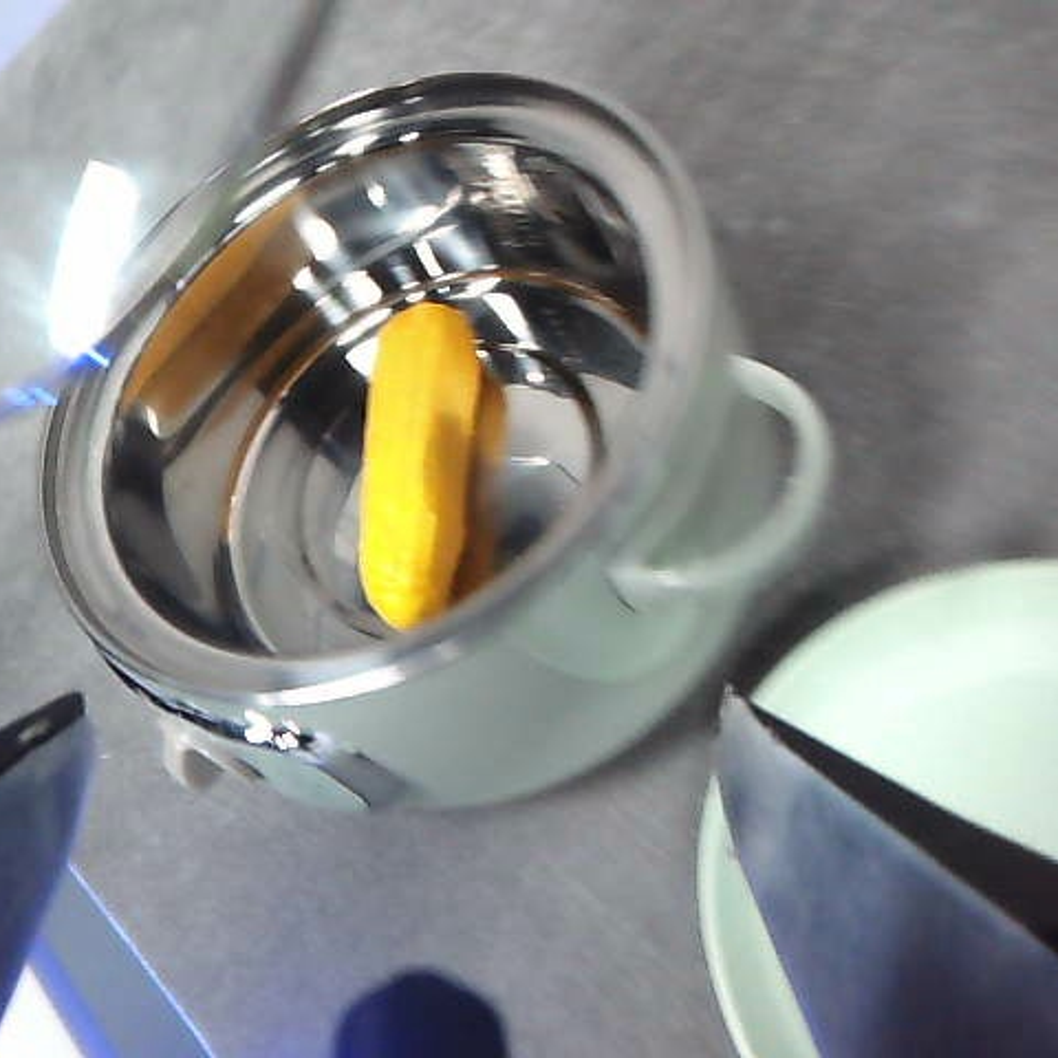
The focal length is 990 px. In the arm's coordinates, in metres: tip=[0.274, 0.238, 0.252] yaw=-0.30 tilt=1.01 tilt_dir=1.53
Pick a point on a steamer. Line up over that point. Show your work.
Steamer: at (543, 699)
Going straight down, the gripper lands at: (678, 996)
Offset right in the image ≈ -0.016 m
Offset up in the image ≈ 0.068 m
Image right, in the arm's axes = (cos(yaw), sin(yaw)) = (cos(-0.30), sin(-0.30)) = (0.955, -0.296)
Image up, in the arm's axes = (-sin(yaw), cos(yaw)) = (0.296, 0.955)
Move = offset right · image right + offset up · image up = -0.016 · (0.955, -0.296) + 0.068 · (0.296, 0.955) = (0.005, 0.070) m
New position = tip + move = (0.274, 0.238) + (0.005, 0.070) = (0.279, 0.308) m
Distance to move = √(0.005² + 0.070²) = 0.070 m
Lined up before the move (within 0.02 m)? 0.070 ≥ 0.02, so no
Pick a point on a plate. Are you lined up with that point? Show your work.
Plate: at (918, 730)
Going straight down, the gripper lands at: (678, 996)
Offset right in the image ≈ 0.089 m
Offset up in the image ≈ 0.072 m
Image right, in the arm's axes = (cos(yaw), sin(yaw)) = (cos(-0.30), sin(-0.30)) = (0.955, -0.296)
Image up, in the arm's axes = (-sin(yaw), cos(yaw)) = (0.296, 0.955)
Move = offset right · image right + offset up · image up = 0.089 · (0.955, -0.296) + 0.072 · (0.296, 0.955) = (0.106, 0.042) m
New position = tip + move = (0.274, 0.238) + (0.106, 0.042) = (0.380, 0.280) m
Distance to move = √(0.106² + 0.042²) = 0.114 m
Lined up (within 0.02 m)? 0.114 ≥ 0.02, so no
